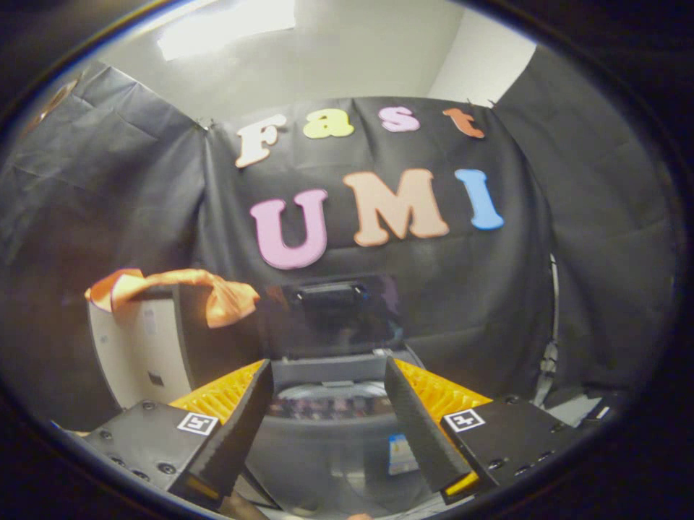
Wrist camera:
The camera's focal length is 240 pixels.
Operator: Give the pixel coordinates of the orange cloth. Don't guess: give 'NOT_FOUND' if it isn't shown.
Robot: 227,302
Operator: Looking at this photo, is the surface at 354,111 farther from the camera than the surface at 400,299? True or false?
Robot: true
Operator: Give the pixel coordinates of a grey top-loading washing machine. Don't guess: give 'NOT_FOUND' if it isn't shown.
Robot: 328,440
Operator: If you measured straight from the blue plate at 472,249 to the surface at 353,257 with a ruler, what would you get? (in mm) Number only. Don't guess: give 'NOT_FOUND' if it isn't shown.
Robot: NOT_FOUND
